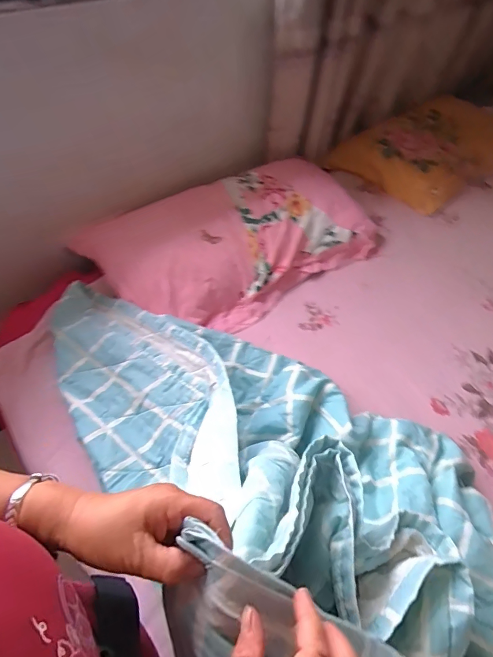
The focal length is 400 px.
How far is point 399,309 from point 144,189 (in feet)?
3.15

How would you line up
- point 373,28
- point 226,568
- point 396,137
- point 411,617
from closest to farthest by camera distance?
point 226,568
point 411,617
point 373,28
point 396,137

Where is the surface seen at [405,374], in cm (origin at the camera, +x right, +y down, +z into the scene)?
(34.6, 9.9, 85.2)

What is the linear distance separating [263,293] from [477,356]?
503 mm

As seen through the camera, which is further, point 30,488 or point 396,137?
point 396,137

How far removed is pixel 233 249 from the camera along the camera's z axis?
3.022ft

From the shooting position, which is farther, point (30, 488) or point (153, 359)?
point (153, 359)

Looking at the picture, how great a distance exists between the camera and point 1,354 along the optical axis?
2.840 feet

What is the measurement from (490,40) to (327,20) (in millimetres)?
858

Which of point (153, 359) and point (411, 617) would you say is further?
point (153, 359)

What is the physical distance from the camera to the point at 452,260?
3.451 ft

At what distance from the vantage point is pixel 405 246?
107.0 centimetres

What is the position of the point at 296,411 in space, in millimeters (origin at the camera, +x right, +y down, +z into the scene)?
(87, 143, 692)

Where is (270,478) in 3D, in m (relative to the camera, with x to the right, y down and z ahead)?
(0.029, 0.175, 0.469)

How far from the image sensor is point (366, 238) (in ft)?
3.37

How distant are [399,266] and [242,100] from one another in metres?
0.71

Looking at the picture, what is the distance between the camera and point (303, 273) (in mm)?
984

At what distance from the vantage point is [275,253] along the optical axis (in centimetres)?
94.4

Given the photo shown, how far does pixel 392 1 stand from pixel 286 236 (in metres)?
0.67

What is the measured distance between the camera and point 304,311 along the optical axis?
3.062ft

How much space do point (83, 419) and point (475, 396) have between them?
770 millimetres

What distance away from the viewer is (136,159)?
128.9cm

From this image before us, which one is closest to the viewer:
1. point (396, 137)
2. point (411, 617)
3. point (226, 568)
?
point (226, 568)
